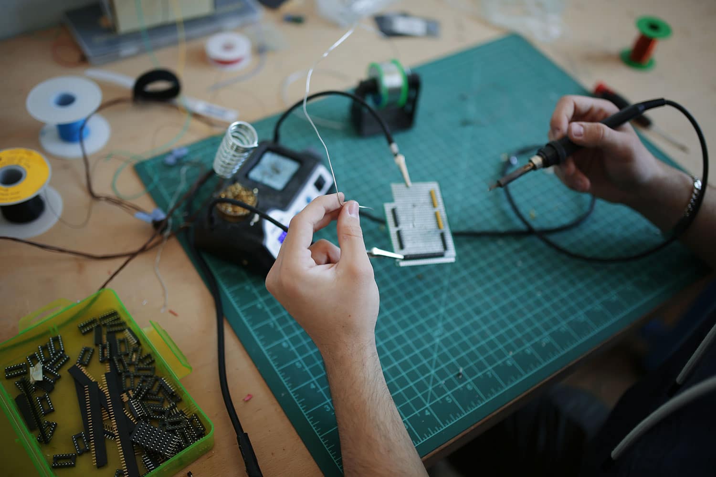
the soldering iron @ (570, 148) estimated length: 179 mm.
the solder spool @ (68, 116) to the soldering iron @ (570, 148) straight line: 464 mm.
the solder spool @ (68, 116) width (real): 81 mm.
distance camera to the solder spool @ (68, 116): 627 mm.
